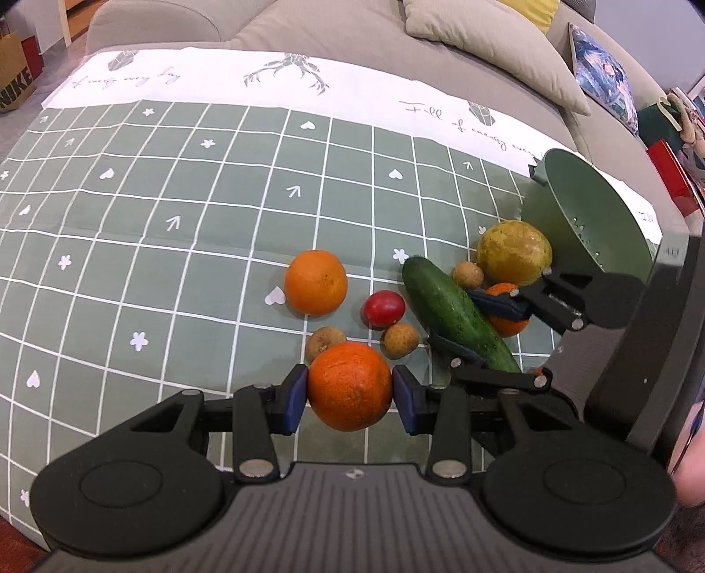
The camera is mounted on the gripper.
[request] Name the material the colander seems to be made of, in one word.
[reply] Plastic
[request] The spot at pixel x=207, y=187 — depth? In mm, please. Digits only.
[reply] 259
[request] Estimate the real-world distance between the tangerine at x=349, y=386 and the spot at pixel x=380, y=346. In mm, please. Digits only.
[reply] 113
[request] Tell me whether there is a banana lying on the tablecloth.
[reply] No, there is no banana on the tablecloth.
[request] Can you measure the spot at pixel x=351, y=171 to the spot at pixel x=207, y=187? In mm, please. Digits only.
[reply] 138
[request] Report the depth value at the tangerine at x=349, y=386. In mm, please. Digits only.
[reply] 132
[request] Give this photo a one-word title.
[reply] Produce
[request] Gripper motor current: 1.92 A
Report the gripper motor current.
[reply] 1.92 A
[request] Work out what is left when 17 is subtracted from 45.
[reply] Subtracting 17 from 45 leaves 28.
